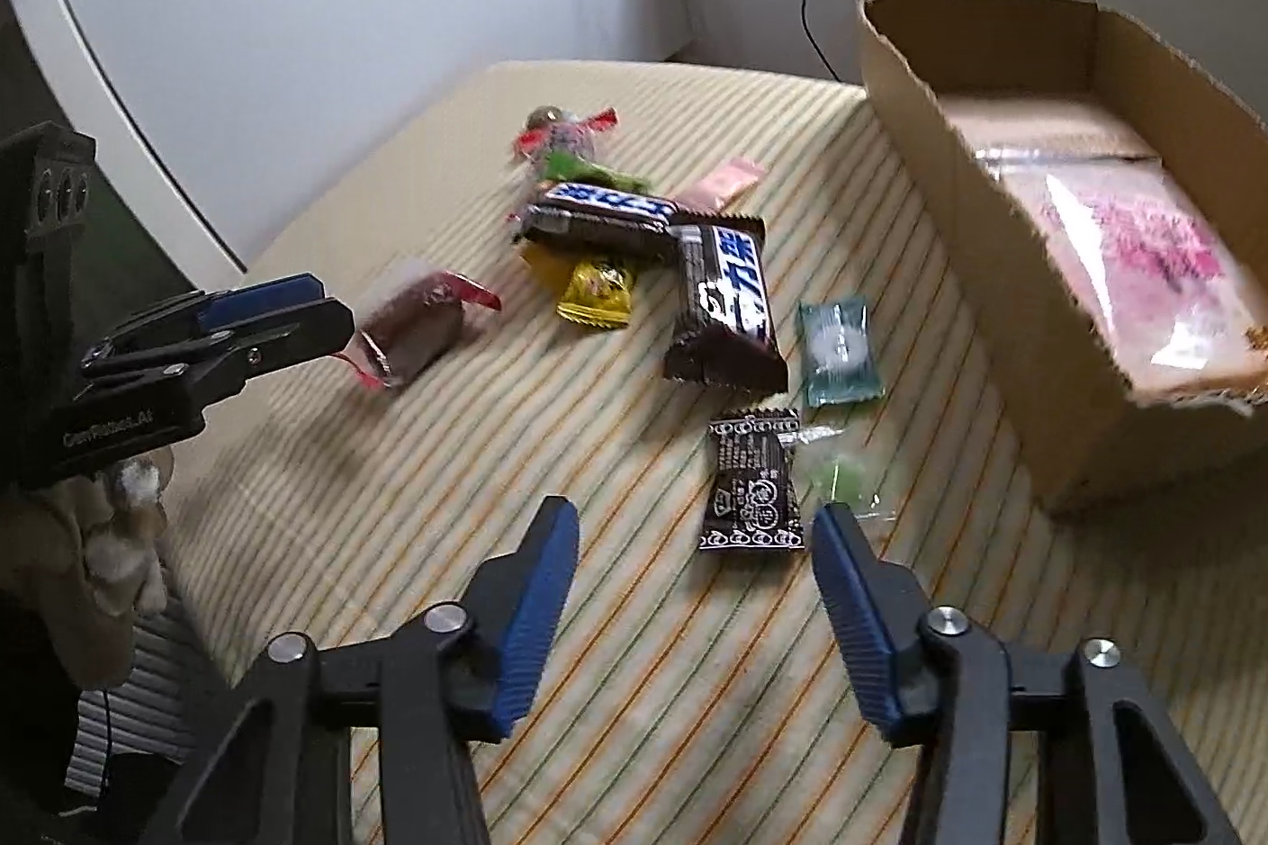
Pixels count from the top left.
Would a student be correct in claiming the camera is closer to the pink-printed packet at (1155,271) than to the teal sweet?
[A] yes
[B] no
Answer:
A
If this photo were mirrored left-to-right, would the pink-printed packet at (1155,271) then appear to the left of the green candy at (840,478)?
[A] yes
[B] no
Answer:
A
Would a robot that believes the pink-printed packet at (1155,271) is further left than the small black packet at (750,478) in this view be mistaken?
[A] yes
[B] no
Answer:
A
Which direction word would guide someone correctly about where the green candy at (840,478) is relative to the yellow candy at (597,287), left or right?
[A] right
[B] left
Answer:
A
Which side of the frame should the arm head for if it wants to touch the teal sweet: left or right?
[A] right
[B] left
Answer:
A
Pulled directly away from the camera, would the yellow candy at (597,287) lead the way ahead of the pink-printed packet at (1155,271)?
[A] no
[B] yes
Answer:
B
